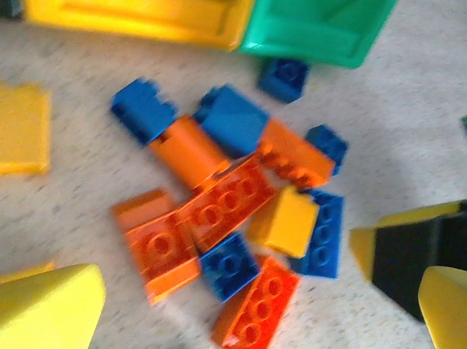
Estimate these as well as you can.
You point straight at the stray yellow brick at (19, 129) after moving 0.11m to the left and 0.02m up.
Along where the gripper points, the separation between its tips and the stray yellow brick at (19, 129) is 0.07m.
